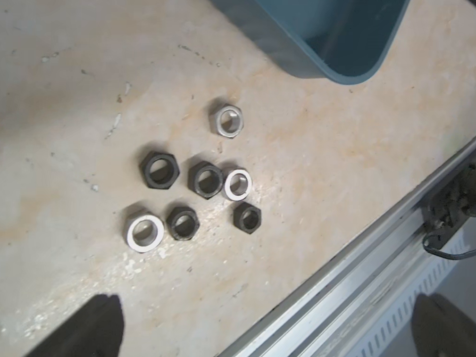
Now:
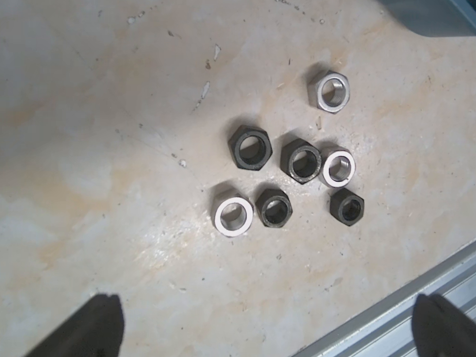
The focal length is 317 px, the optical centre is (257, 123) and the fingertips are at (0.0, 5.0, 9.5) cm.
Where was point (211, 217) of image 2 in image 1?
[123, 236]
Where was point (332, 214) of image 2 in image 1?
[235, 226]
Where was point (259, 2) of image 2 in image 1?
[165, 47]
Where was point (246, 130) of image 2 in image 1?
[156, 154]
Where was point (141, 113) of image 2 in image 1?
[53, 142]
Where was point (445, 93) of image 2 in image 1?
[318, 121]
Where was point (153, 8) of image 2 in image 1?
[66, 50]
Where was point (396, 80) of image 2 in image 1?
[280, 111]
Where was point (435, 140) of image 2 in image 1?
[314, 158]
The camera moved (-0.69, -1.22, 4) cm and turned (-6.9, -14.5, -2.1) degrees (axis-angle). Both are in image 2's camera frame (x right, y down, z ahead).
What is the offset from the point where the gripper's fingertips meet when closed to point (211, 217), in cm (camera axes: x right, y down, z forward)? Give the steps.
In image 1: (123, 236)
Lens distortion: small
With the camera's turn undone = (123, 236) rotated by (6.9, 14.5, 2.1) degrees = (210, 185)
Disparity in y = 185 - 217 = -32 px
Pixels from centre = 185 - 123 = 62 px
Depth = (focal length * move down - pixels from centre * move ahead) / disparity = (317 * (-1.22) - 62 * 4) / (-32) = (-386.74 - 248) / (-32) = -634.74 / (-32) = 19.8 cm
Right of the camera ~ -2.9 cm
Down from the camera ~ 5.5 cm
From the fingertips = (right, down, depth) - fingertips = (-2.9, 5.5, 19.8) - (0.0, 5.0, 9.5) = (-2.9, 0.5, 10.3) cm
Between the fingers? no
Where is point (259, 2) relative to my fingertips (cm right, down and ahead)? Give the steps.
In image 1: (165, 47)
Lens distortion: small
With the camera's turn undone = (165, 47) rotated by (6.9, 14.5, 2.1) degrees = (249, 7)
Disparity in x = 249 - 259 = -10 px
Pixels from centre = 249 - 257 = -8 px
Depth = (focal length * move right - pixels from centre * move ahead) / disparity = (317 * (-0.69) - (-8) * 4) / (-10) = (-218.73 - (-32)) / (-10) = -186.73 / (-10) = 18.7 cm
Right of the camera ~ 0.1 cm
Down from the camera ~ -6.7 cm
From the fingertips = (right, down, depth) - fingertips = (0.1, -6.7, 18.7) - (0.0, 5.0, 9.5) = (0.1, -11.7, 9.2) cm
Between the fingers? no
